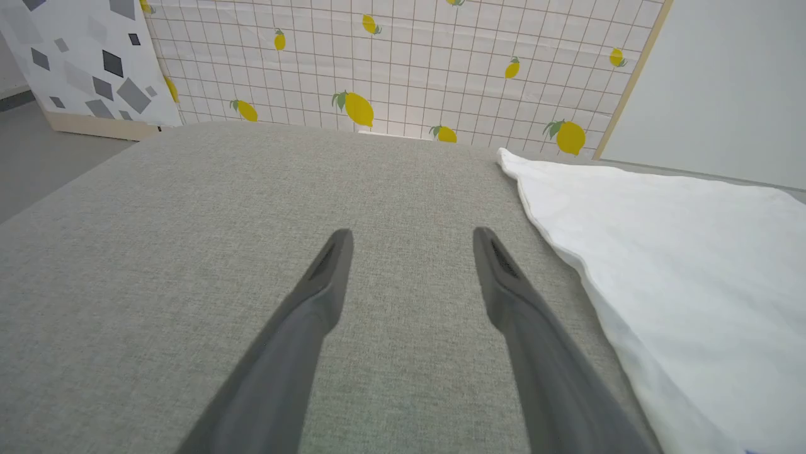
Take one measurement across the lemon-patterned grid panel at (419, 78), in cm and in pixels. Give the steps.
Physical size: about 124.2 cm
Opposite edges: (170, 78), (630, 78)
Size in pixels = 630 - 170 = 460 px
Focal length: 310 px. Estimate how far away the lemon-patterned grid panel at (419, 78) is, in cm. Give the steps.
Depth = focal length * physical size / size in pixels = 310 * 124.2 / 460 = 83.7 cm
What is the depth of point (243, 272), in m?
0.201
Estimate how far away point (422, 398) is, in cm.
14.8
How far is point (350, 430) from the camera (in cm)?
13.7
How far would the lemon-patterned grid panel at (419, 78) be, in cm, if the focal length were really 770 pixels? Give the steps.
Depth = focal length * physical size / size in pixels = 770 * 124.2 / 460 = 207.9 cm
